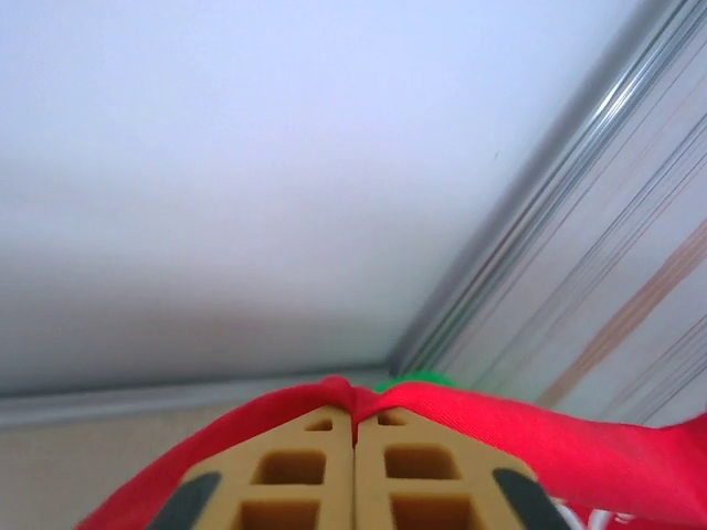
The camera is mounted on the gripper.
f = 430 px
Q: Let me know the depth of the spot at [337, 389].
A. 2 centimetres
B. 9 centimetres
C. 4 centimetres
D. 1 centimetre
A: B
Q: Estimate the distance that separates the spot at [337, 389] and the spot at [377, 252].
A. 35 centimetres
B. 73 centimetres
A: B
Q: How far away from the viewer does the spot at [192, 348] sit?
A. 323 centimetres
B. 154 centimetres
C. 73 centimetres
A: C
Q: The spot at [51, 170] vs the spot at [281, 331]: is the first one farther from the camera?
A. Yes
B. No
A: B
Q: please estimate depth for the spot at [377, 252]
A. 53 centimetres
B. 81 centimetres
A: B
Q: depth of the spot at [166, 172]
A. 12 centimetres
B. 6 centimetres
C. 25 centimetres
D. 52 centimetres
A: D
